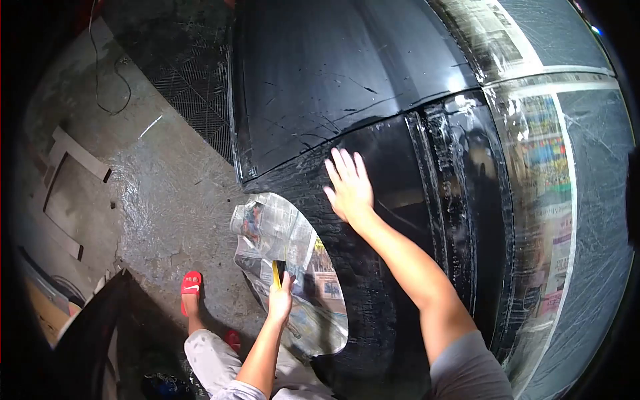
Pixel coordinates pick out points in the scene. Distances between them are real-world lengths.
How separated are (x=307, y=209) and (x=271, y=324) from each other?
0.340 meters

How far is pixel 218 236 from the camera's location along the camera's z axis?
1.076 metres

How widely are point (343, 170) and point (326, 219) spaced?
0.502 feet

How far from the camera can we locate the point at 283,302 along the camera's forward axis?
390 mm

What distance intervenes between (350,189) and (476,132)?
0.301 meters

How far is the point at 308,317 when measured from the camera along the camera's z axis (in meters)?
0.710

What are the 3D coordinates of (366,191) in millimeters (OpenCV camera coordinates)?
(80, -16, 443)

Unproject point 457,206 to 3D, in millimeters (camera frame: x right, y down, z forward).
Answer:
(254, 14, 349)

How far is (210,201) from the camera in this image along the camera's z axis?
107.1cm

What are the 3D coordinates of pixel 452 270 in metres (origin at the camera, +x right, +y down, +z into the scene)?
(0.267, 0.157, 0.370)

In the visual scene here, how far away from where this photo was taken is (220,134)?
1147 mm

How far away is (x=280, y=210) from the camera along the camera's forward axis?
74.5 centimetres

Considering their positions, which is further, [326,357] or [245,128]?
[245,128]

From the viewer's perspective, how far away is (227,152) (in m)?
1.174

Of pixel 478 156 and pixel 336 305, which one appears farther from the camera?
pixel 336 305

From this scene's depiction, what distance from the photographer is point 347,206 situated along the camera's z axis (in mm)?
452

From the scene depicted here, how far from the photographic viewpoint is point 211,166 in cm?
108.6

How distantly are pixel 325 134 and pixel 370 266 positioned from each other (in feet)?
1.185

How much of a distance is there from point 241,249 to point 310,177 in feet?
2.033

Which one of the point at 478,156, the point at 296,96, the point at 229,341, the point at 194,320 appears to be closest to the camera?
the point at 478,156

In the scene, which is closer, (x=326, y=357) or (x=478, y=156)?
(x=478, y=156)

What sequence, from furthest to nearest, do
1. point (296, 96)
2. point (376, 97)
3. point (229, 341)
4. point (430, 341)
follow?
1. point (229, 341)
2. point (296, 96)
3. point (376, 97)
4. point (430, 341)

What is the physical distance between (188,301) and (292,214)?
776 millimetres
